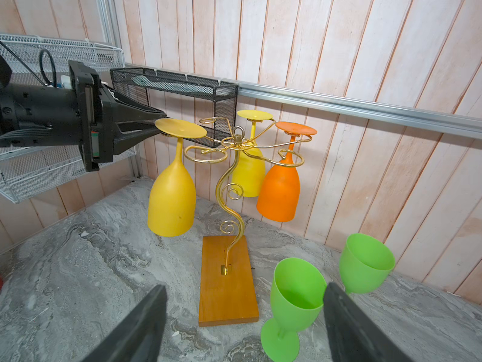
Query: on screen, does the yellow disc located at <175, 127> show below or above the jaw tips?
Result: In the image, the yellow disc located at <175, 127> is above the jaw tips.
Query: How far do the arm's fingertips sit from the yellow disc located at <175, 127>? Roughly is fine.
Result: Around 0.26 meters, I'd say.
